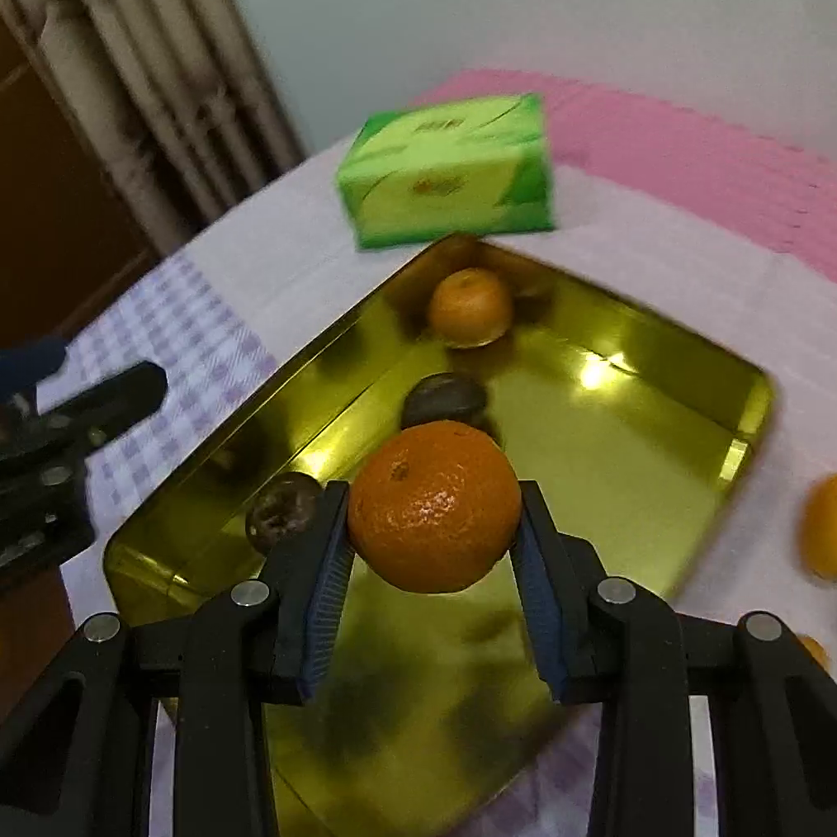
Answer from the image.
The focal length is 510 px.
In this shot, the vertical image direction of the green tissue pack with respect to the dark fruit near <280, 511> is up.
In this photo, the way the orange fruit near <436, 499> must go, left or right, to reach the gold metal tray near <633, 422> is right.
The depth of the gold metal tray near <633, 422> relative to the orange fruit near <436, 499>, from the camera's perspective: farther.
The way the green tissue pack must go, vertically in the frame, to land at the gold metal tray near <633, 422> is down.
